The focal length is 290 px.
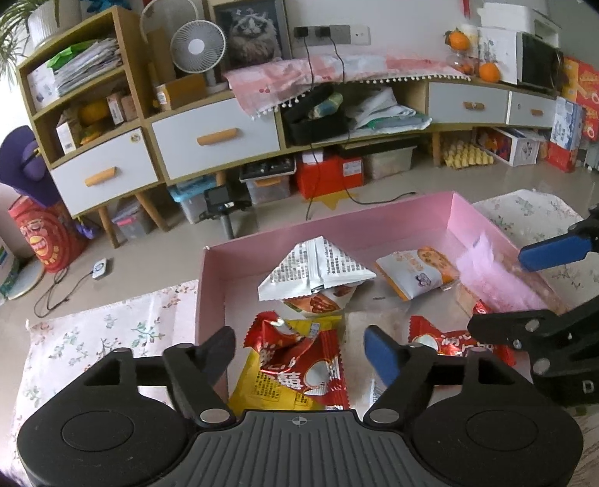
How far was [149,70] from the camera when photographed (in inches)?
28.32

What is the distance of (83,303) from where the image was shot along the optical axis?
731mm

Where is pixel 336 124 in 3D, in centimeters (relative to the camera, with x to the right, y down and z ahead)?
(11.6, -37.7, 85.1)

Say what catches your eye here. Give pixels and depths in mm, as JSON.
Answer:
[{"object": "shared pink box", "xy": [338, 235], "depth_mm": 259}, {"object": "white fan", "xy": [198, 47], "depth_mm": 705}, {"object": "drawer cabinet", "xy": [219, 137], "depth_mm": 784}]

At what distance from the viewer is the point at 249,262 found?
0.837 feet

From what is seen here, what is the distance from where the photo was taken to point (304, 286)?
190mm

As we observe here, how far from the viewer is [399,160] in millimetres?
1035

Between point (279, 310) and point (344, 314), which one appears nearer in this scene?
point (344, 314)

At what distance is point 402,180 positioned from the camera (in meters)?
1.029

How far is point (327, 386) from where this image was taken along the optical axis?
0.452 feet

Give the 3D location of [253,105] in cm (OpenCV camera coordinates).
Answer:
(-13.1, -39.6, 75.7)

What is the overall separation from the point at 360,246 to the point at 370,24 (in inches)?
44.02

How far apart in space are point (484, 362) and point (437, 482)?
2.17 inches

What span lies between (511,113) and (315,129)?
0.932m

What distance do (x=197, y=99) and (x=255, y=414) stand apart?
87.8 centimetres

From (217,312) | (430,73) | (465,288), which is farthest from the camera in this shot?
(430,73)

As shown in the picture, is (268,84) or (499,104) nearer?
(268,84)

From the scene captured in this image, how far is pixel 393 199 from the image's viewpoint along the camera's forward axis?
93.3cm
